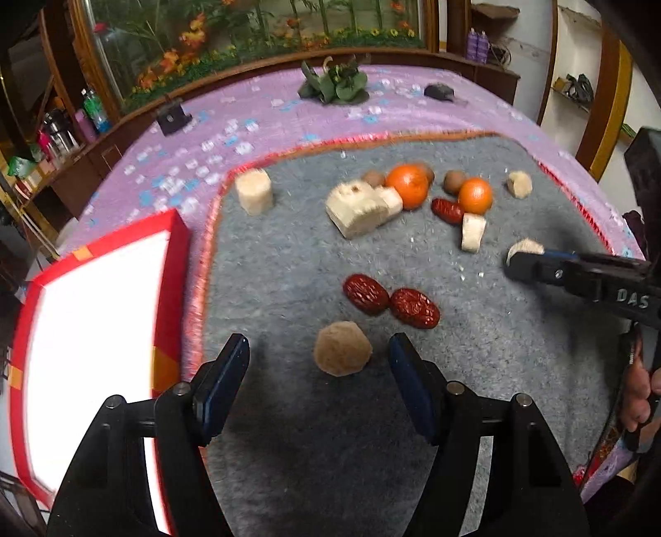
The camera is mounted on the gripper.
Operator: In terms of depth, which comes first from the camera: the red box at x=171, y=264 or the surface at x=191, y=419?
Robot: the surface at x=191, y=419
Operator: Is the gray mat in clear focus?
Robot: Yes, mostly sharp
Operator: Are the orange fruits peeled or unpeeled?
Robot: Unpeeled
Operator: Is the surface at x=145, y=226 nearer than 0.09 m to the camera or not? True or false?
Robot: false
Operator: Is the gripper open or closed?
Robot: The gripper is open, with its two black fingers apart.
